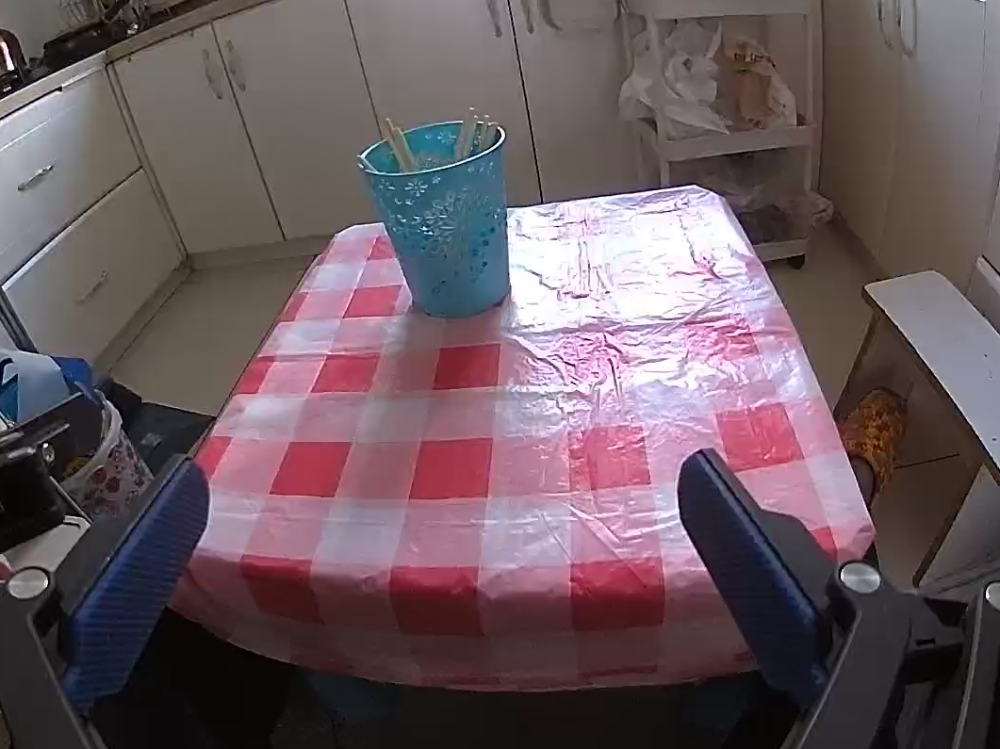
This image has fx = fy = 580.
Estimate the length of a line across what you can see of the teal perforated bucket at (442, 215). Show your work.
Physical size ≈ 19.6 cm
Edges: (432, 124), (436, 316)
Size in the image = √((436 - 432)² + (316 - 124)²) = 192 px
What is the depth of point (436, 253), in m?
0.519
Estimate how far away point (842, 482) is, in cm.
30.0
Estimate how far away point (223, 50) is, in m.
1.336
